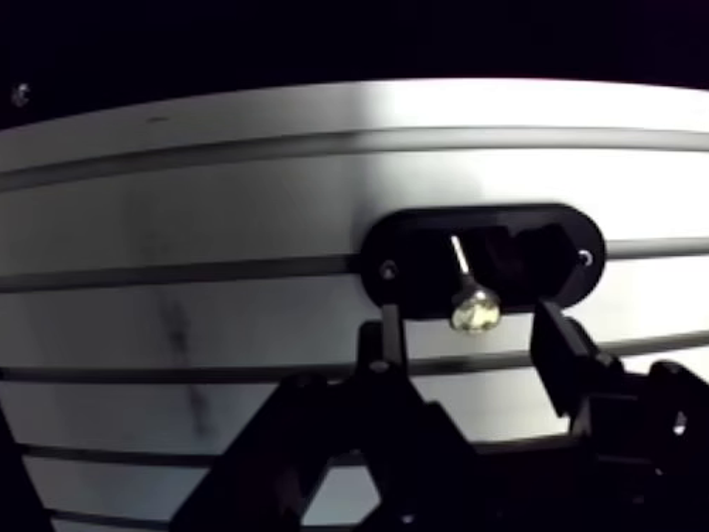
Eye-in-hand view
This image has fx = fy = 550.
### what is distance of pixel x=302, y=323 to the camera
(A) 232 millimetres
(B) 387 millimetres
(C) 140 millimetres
(A) 232 millimetres

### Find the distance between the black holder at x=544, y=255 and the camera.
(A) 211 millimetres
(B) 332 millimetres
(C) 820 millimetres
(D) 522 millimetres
(A) 211 millimetres

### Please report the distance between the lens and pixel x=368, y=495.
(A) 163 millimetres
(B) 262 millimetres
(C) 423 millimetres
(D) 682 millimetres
(B) 262 millimetres

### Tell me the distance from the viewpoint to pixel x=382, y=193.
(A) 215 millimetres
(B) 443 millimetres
(A) 215 millimetres

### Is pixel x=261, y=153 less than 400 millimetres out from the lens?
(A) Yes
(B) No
(A) Yes

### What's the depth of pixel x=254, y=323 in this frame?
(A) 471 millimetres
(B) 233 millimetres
(B) 233 millimetres

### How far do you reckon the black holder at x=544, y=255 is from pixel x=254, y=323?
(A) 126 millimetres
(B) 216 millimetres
(A) 126 millimetres

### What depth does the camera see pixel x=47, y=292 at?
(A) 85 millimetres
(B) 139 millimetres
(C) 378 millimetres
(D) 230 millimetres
(D) 230 millimetres

